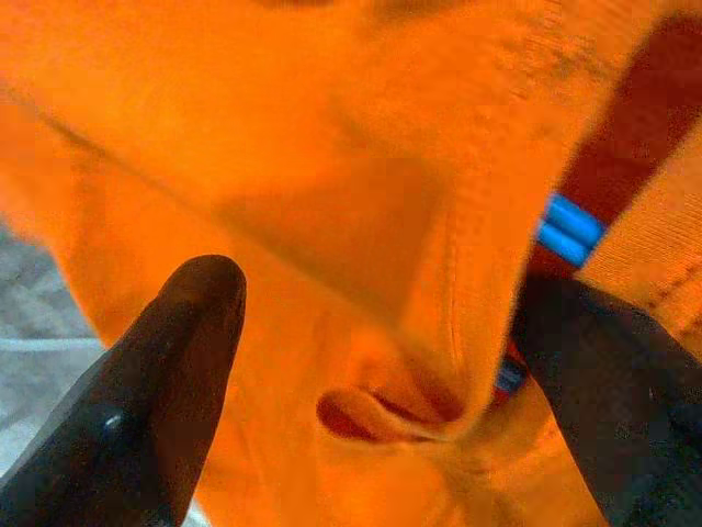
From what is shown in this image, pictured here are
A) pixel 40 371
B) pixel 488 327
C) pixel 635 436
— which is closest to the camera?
pixel 635 436

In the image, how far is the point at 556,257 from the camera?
8.6 cm

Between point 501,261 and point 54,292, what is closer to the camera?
point 501,261

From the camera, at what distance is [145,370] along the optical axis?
60 mm

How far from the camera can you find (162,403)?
6.0cm

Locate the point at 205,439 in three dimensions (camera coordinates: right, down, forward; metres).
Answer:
(-0.026, 0.030, 0.077)

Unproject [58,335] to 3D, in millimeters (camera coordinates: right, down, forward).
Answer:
(-605, 145, 904)

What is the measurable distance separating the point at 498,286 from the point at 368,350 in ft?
0.156

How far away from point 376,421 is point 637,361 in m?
0.073

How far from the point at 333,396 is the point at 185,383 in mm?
71

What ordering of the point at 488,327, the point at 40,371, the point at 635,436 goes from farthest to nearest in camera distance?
the point at 40,371 → the point at 488,327 → the point at 635,436

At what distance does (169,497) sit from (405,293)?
0.058m

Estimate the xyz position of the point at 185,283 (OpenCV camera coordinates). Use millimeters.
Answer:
(-31, 4, 82)

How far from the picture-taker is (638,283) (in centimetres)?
8.4

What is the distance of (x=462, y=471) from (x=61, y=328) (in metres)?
1.018

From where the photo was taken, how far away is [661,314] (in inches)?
3.38

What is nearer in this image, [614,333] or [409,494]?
[614,333]

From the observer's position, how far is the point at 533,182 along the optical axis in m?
0.076

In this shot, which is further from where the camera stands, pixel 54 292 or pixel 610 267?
pixel 54 292

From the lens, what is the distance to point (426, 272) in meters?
0.092

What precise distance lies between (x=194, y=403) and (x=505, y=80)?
7.1 cm

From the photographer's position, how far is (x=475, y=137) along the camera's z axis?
76mm

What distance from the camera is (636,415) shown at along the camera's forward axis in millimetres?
64
